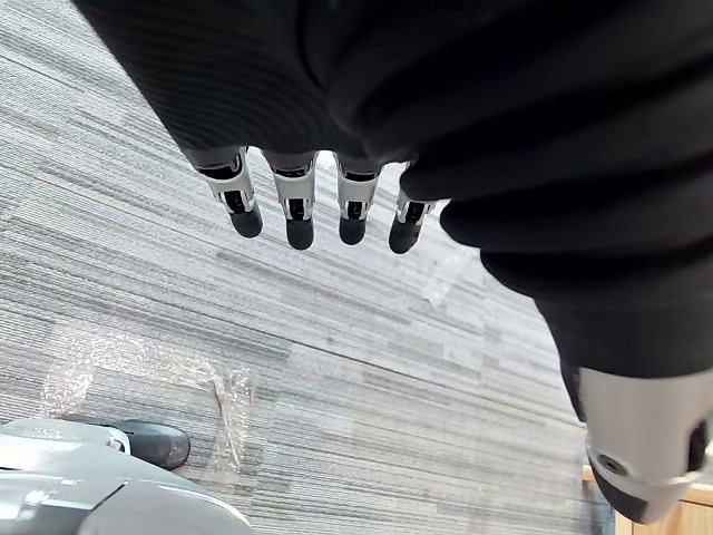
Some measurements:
Distance from camera: which is greater, the point at (645,380) or the point at (173,220)? Reply in plain English.
Answer:
Between the point at (173,220) and the point at (645,380), the one that lies farther from the camera is the point at (173,220).
Say the depth of the point at (481,487). Give it in centimetres. Reply in plain English.
Answer:
Measured from the camera, the point at (481,487) is 76.8 cm away.
Which lies at the greater depth: the point at (347,389) or the point at (91,222)? Reply in plain English.
Answer:
Of the point at (347,389) and the point at (91,222), the one with the larger depth is the point at (347,389).
Compare the depth of the point at (236,457) and the point at (657,328). Which is farther? Reply in plain English.
Answer:
Between the point at (236,457) and the point at (657,328), the object deeper in the scene is the point at (236,457).
How far is it from the point at (91,222) over to the point at (657,328), in centimetres? Reply in plain English.
Answer:
Taking depth into account, the point at (91,222) and the point at (657,328) are 68.5 cm apart.
